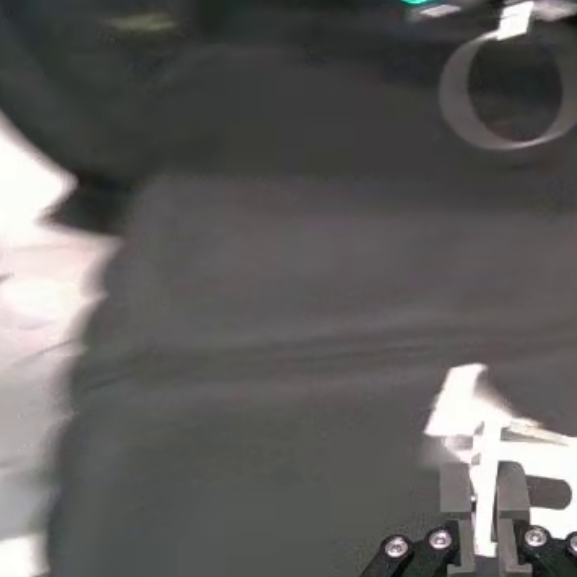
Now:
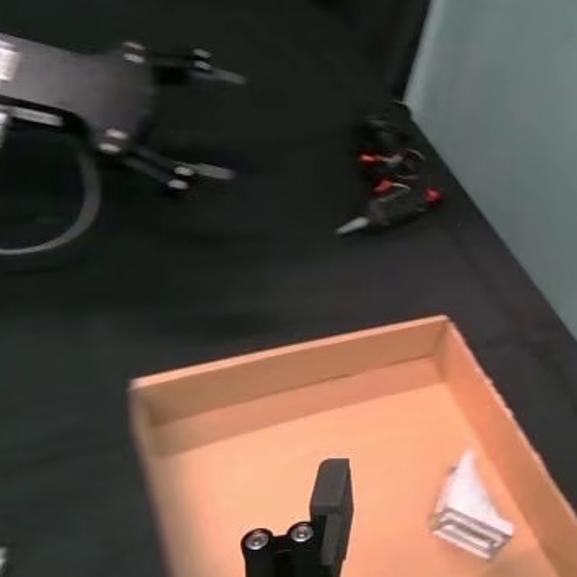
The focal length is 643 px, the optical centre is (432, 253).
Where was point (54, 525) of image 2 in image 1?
[564, 412]
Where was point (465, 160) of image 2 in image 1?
out of view
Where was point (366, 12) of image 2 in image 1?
out of view
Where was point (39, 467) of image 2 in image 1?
[542, 354]
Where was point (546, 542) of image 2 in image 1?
out of view
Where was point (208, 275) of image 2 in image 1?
out of view
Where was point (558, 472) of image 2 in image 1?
out of view
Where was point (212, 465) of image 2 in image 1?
out of view
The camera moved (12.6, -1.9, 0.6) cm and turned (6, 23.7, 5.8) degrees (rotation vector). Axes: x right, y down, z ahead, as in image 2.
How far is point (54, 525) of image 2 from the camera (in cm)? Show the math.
In image 1: (564, 412)
Lens distortion: small
Without the rotation = (564, 412) rotated by (-6, -23.7, -5.8) degrees = (314, 485)
Parallax in x = 314 - 54 = 260 px
Pixels from centre = 314 - 432 = -118 px
Depth = (focal length × move right - pixels from centre × move ahead) / parallax = (643 × 12.6 - (-118) × 0.6) / 260 = (8101.8 - (-70.8)) / 260 = 8172.6 / 260 = 31.4 cm
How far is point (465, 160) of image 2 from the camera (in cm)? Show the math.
In image 1: out of view, so can't triangulate
Depth ≈ 110.9 cm
